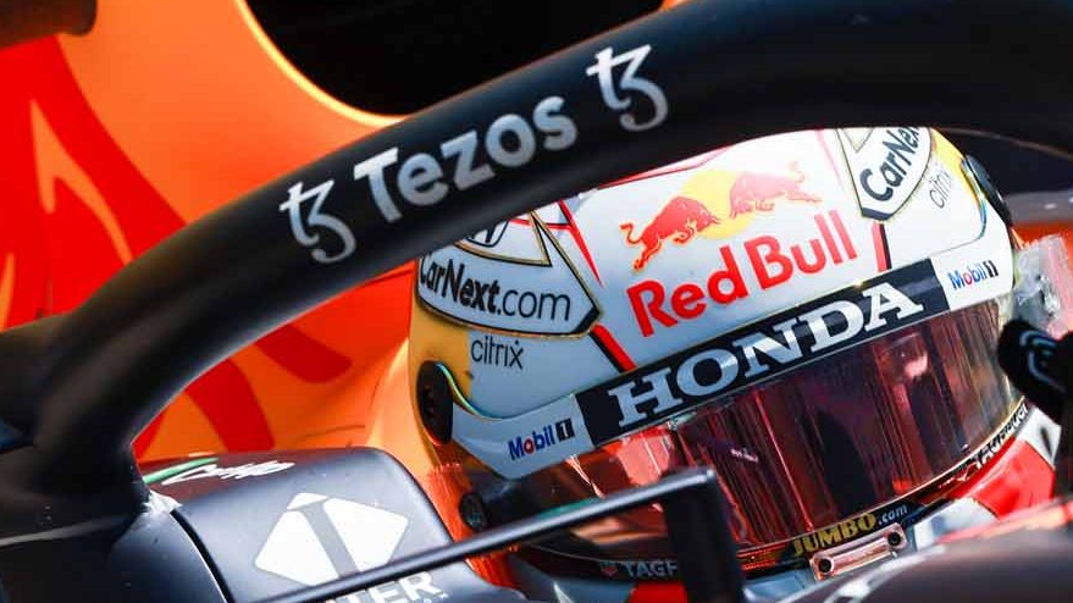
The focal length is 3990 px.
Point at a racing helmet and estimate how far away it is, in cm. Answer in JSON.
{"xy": [739, 357], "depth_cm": 172.5}
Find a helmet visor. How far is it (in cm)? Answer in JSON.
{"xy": [808, 443], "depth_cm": 171.8}
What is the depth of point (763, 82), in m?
1.247
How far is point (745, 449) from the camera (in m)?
1.724
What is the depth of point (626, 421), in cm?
175.0
